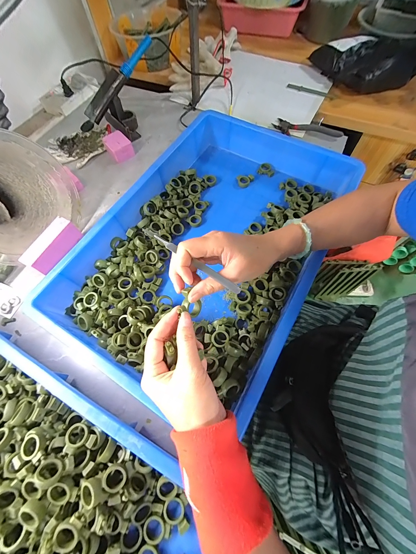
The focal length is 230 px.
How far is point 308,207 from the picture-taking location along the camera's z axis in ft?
1.49

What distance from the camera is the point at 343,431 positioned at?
0.31m

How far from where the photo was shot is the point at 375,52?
0.64m

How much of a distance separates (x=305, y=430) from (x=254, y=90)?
2.852 feet

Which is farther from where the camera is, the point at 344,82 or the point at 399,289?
the point at 399,289

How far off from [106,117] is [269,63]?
0.58m

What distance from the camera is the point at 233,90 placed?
67.4 centimetres

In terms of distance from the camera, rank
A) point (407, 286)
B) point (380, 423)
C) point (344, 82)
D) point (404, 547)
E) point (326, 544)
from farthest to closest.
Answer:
point (407, 286) > point (344, 82) > point (326, 544) > point (380, 423) > point (404, 547)

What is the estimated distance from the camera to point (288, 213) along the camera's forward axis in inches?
17.94

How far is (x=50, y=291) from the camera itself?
1.231 ft

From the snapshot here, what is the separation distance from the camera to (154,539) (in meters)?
0.28

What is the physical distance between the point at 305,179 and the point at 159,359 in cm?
50.6

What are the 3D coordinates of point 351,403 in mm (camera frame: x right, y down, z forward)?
(199, 176, 314)

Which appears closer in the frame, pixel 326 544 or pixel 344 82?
pixel 326 544

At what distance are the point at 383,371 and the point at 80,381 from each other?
0.45 metres

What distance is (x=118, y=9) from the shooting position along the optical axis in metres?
0.93

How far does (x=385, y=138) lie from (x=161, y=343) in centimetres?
80.5

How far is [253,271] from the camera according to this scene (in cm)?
27.9

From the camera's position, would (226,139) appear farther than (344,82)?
No

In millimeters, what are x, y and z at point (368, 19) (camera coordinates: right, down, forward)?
(541, -869, 760)

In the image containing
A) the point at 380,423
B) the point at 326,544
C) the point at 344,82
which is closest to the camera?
the point at 380,423

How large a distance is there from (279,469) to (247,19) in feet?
4.36

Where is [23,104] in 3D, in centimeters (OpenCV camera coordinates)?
(-59.5, -55.7, 72.8)
